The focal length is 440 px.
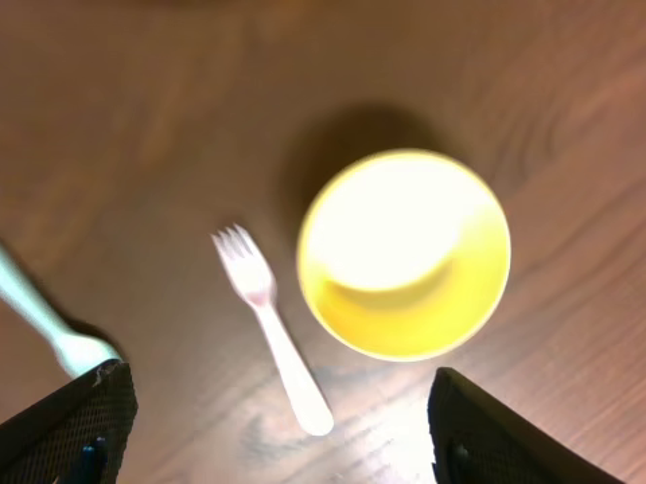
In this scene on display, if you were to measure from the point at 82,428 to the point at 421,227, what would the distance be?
0.245m

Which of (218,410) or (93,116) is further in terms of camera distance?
(218,410)

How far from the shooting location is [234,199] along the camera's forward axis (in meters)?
0.281

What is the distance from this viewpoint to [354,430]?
0.318m

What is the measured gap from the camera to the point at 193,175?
0.904 ft

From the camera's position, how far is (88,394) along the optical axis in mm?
74

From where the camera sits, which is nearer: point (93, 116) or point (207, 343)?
point (93, 116)

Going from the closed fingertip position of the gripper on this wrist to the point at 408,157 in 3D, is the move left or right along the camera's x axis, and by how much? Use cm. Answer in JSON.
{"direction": "right", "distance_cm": 6.1}

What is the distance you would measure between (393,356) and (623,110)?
212 mm

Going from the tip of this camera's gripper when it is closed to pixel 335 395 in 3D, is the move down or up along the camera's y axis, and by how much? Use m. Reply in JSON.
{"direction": "down", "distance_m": 0.075}

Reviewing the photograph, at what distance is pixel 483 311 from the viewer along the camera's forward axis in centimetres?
25.9

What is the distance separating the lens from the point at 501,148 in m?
0.290

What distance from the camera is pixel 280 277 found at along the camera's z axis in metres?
0.293

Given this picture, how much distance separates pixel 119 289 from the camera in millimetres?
284

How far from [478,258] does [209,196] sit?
0.171 metres

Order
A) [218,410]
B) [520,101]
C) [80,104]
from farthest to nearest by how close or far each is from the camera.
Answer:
[218,410]
[520,101]
[80,104]

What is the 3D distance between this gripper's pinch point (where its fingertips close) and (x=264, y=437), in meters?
0.246

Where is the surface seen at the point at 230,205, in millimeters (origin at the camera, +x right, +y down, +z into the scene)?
(-60, -24, 281)

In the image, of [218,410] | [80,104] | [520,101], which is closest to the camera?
[80,104]

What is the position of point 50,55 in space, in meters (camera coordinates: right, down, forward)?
(-0.170, -0.117, 0.254)

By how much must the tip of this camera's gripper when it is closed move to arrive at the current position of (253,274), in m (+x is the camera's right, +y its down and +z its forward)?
(-0.036, -0.013, 0.192)

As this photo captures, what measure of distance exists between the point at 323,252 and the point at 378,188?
53 mm

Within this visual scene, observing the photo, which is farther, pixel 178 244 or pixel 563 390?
pixel 563 390

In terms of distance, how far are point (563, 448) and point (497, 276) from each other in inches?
8.03

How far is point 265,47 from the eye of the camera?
266 millimetres

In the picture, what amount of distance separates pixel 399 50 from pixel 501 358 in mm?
218

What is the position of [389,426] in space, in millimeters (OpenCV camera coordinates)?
(47, 133, 320)
